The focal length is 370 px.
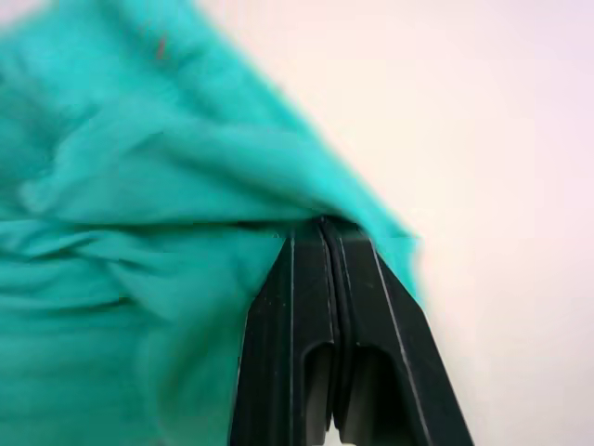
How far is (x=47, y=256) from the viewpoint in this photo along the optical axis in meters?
0.104

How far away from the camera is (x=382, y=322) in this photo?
0.059m

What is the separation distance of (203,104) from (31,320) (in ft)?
0.254

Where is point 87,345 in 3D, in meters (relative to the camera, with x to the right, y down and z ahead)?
(-0.055, 0.032, 0.094)

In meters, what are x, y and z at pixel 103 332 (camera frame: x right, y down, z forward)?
(-0.051, 0.029, 0.095)

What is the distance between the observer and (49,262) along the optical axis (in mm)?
103

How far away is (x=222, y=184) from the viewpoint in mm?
91

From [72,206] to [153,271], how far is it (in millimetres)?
32

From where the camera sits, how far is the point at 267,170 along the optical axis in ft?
0.291

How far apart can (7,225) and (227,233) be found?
6.9 cm

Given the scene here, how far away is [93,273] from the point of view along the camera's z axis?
0.100 meters

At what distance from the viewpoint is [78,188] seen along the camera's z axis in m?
0.103

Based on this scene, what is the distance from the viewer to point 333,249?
0.234ft

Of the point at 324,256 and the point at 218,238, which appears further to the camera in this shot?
the point at 218,238

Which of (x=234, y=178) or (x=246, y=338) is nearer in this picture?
(x=246, y=338)

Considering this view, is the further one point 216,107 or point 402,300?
point 216,107

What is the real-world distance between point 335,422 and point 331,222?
0.039 metres

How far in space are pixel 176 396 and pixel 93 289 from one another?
0.039m

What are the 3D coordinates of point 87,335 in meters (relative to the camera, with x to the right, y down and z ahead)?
(-0.056, 0.030, 0.095)

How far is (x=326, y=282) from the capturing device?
65 millimetres
